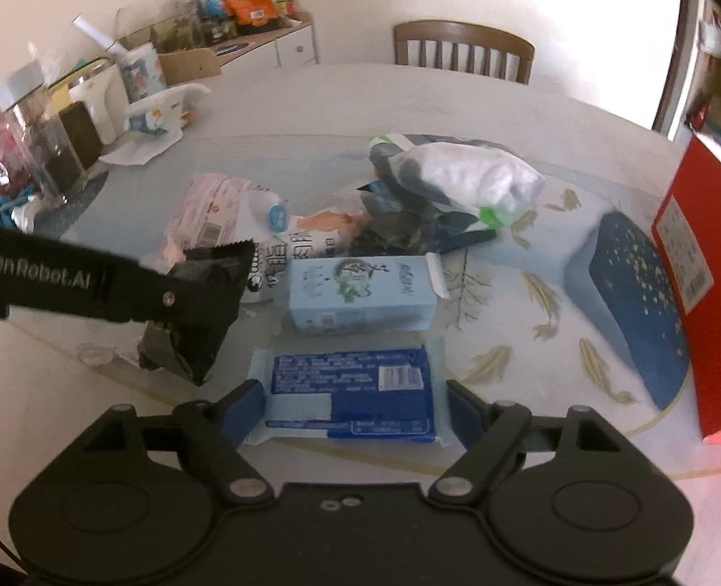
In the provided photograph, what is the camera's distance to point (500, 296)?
7.89 inches

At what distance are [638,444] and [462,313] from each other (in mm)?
134

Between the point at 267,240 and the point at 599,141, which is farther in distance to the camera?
the point at 599,141

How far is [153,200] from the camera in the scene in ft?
0.954

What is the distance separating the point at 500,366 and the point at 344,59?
126.7 cm

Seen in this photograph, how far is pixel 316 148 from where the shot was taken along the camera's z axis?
1.056ft

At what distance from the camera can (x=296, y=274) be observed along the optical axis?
17.1 centimetres

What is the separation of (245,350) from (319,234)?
80 millimetres

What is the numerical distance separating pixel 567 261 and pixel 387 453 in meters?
0.181

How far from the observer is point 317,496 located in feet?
0.174

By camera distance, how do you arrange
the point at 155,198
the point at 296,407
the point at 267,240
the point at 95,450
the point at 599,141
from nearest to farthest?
the point at 95,450, the point at 296,407, the point at 267,240, the point at 155,198, the point at 599,141

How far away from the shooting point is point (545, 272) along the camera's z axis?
212 mm

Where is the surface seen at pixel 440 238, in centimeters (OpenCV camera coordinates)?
(4.9, -3.4, 20.8)

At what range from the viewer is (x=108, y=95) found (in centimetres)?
36.6

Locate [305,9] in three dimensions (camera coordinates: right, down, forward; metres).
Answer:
(-0.186, -1.002, 0.915)

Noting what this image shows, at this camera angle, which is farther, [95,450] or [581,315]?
[581,315]

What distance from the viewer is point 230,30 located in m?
0.816
